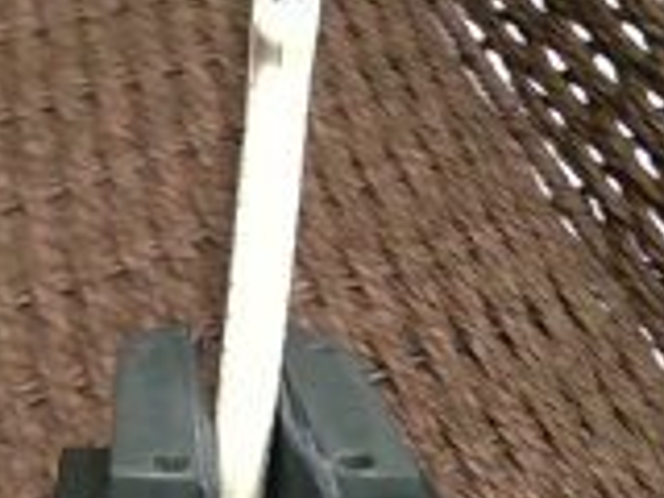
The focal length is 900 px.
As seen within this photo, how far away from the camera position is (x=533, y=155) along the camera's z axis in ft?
0.881

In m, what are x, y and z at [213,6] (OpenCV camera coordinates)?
(-0.035, -0.070, 0.269)

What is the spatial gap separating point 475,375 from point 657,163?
0.066 metres

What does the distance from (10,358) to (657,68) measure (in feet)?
0.541

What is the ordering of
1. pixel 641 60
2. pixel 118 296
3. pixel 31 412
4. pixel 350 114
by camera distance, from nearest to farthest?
pixel 31 412 → pixel 118 296 → pixel 641 60 → pixel 350 114

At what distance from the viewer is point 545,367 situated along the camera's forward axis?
0.775 feet

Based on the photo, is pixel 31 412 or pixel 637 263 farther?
pixel 637 263

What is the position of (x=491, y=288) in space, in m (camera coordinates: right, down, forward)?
(0.039, 0.011, 0.245)

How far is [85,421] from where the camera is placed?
0.641ft

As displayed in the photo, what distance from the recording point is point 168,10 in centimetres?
26.5

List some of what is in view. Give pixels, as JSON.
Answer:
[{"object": "thin cream strip", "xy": [263, 222]}]

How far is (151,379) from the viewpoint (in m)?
0.094

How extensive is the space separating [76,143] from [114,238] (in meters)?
0.031

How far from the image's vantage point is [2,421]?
0.190m

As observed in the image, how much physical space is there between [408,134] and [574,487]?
103 millimetres

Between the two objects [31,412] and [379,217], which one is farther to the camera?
[379,217]

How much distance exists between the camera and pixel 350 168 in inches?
9.97

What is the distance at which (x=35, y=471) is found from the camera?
0.187m
